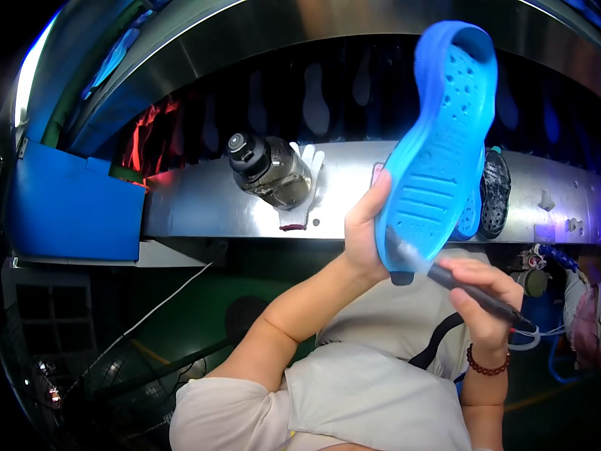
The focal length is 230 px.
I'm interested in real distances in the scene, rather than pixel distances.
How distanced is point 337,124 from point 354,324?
1.661ft

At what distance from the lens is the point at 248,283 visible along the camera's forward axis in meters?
1.611

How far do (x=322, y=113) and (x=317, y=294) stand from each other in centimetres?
50.8

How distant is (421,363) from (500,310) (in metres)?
0.209

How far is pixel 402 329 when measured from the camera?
324 millimetres

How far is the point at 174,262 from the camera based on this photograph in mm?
896

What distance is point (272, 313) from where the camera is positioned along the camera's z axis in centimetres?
30.4

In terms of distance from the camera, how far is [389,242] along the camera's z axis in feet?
0.619

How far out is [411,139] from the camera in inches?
6.57

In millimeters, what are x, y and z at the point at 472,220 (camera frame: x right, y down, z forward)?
(350, -15, 381)

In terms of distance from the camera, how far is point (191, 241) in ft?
3.264

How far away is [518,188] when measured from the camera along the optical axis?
39.0 centimetres

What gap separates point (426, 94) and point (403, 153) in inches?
2.24

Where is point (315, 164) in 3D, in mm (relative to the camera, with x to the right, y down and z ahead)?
(33, -146, 546)

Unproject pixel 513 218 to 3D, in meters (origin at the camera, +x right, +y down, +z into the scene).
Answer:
(0.483, -0.026, 0.363)

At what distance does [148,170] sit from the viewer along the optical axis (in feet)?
2.873
